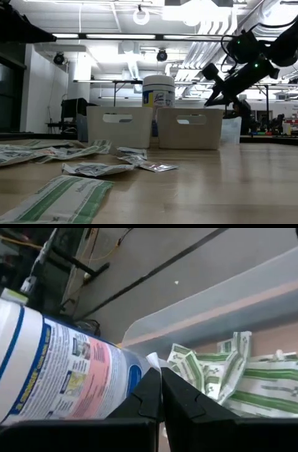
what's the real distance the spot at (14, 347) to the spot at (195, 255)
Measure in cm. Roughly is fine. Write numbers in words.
One hundred seventy-one centimetres
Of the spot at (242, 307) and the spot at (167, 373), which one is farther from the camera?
The spot at (242, 307)
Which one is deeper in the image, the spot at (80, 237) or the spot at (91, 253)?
The spot at (80, 237)
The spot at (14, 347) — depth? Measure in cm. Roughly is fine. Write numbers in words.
Fifteen centimetres
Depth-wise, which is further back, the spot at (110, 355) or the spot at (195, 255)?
The spot at (195, 255)
